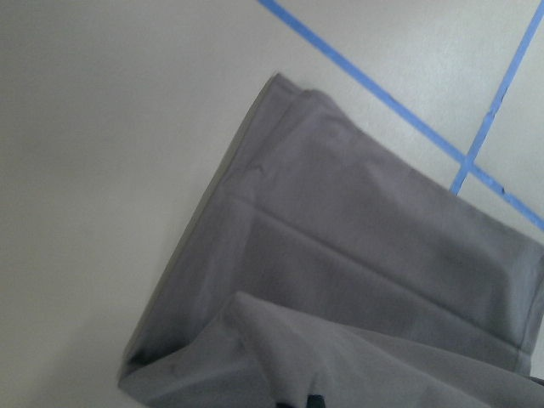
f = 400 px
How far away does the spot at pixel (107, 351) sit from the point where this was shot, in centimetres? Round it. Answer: Roughly 27 cm
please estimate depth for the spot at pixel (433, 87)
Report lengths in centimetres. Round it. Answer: Roughly 37 cm
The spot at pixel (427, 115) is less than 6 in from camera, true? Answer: Nope
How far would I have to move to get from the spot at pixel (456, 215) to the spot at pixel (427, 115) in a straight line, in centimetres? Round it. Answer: Roughly 10 cm
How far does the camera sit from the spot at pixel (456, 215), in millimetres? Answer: Roughly 360 mm
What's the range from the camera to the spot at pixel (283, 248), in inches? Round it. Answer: Roughly 12 in
